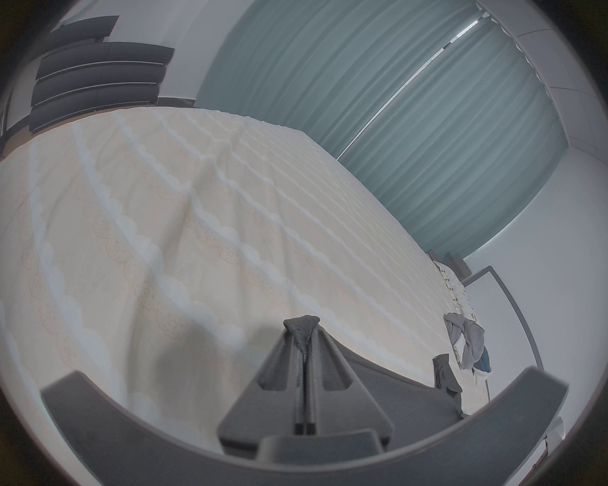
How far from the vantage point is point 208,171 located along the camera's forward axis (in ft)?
0.66

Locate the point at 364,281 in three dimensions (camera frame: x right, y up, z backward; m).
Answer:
(0.106, -0.067, -0.272)

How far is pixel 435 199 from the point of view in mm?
1169

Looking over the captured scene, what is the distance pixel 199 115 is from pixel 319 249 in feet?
1.37

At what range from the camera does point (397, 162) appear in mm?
1122

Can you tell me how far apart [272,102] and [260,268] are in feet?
5.16

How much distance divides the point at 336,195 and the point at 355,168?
95.3 centimetres

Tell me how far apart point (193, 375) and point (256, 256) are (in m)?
0.12

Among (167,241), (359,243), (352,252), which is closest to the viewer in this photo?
(167,241)

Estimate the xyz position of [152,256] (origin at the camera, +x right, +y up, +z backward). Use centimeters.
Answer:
(-11.9, -1.1, -10.2)

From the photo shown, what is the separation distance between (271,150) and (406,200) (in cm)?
130.3

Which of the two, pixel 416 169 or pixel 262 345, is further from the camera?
pixel 416 169

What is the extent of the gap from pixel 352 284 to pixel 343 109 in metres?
1.36

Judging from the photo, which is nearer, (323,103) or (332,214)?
(332,214)

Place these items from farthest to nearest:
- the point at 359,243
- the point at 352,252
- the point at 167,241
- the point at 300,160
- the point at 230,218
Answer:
the point at 300,160 → the point at 359,243 → the point at 352,252 → the point at 230,218 → the point at 167,241

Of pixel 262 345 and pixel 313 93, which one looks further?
pixel 313 93

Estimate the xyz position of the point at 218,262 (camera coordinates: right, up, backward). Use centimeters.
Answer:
(-7.7, -1.8, -13.9)

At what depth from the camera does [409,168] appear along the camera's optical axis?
1115 millimetres

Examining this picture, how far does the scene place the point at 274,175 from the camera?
31.0cm

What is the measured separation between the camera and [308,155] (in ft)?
2.03

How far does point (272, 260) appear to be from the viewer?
0.589 feet

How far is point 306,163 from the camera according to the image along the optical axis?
515 millimetres

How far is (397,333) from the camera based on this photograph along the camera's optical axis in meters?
0.24
